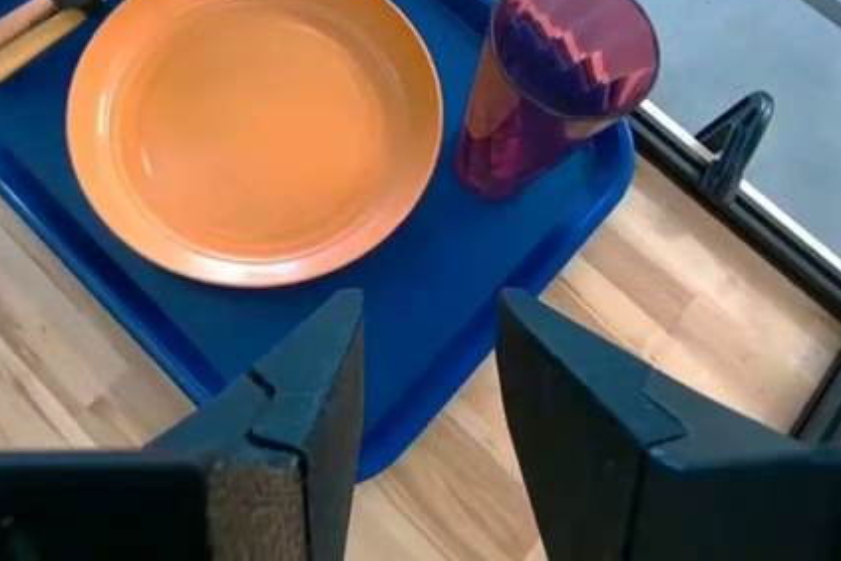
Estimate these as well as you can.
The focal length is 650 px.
If the gripper were lined up over the wooden handle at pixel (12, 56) but meant to reach the cup, which way should it shift in the image, left or right?
right
If this photo were printed across a two-page spread, which page would the cup be on, left or right?
right
A slot cut to match the width of the plate at pixel (255, 102) is used for the cup. Is the slot too wide or too narrow for it?
too wide
Which side of the wooden handle do I nudge, right or left, so it ends up closer to the middle of the image?
left
Which item needs a wide doorway for the arm to carry it through, the plate at pixel (255, 102) or the cup?
the plate
